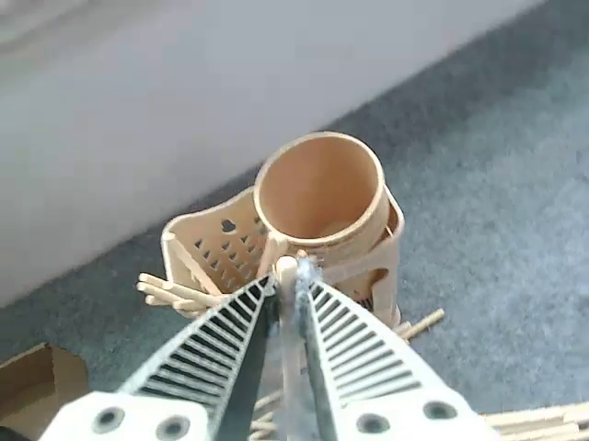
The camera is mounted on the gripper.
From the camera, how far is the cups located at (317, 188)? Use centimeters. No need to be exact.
The cups located at (317, 188) sits about 28 centimeters away.
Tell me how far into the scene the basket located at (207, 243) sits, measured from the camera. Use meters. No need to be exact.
0.30 meters, roughly.
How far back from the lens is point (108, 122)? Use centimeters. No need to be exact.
I'd say 39 centimeters.
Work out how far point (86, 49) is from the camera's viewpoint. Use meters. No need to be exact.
Depth: 0.34 meters.
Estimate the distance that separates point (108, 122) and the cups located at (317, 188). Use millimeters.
About 229 millimeters.
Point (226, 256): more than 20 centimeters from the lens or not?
yes
